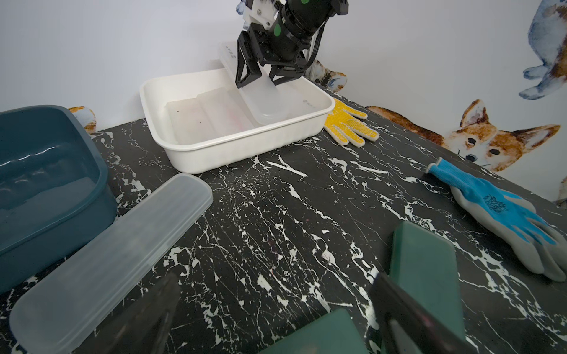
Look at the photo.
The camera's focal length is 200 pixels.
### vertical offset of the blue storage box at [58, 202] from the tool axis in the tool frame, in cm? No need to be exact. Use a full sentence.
The gripper's vertical error to the blue storage box at [58, 202], expressed in its own frame, is 7 centimeters down.

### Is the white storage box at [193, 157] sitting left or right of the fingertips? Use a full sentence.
From the hand's current position, the white storage box at [193, 157] is to the left.

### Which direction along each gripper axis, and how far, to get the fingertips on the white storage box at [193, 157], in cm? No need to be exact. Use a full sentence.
In the end effector's own frame, reaching the white storage box at [193, 157] takes a move of 13 centimeters left, 3 centimeters down and 21 centimeters forward.

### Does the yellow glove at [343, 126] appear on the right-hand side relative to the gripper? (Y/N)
Y.

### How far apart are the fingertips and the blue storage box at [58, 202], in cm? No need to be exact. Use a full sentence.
The separation between the fingertips and the blue storage box at [58, 202] measures 35 centimeters.

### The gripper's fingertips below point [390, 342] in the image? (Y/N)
N.

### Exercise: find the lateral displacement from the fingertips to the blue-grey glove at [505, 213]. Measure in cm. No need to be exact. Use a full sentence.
Lining my fingers up with the blue-grey glove at [505, 213] takes a sideways move of 37 centimeters right.

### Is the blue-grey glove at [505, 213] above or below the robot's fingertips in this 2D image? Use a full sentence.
The blue-grey glove at [505, 213] appears above the robot's fingertips in the 2D image.

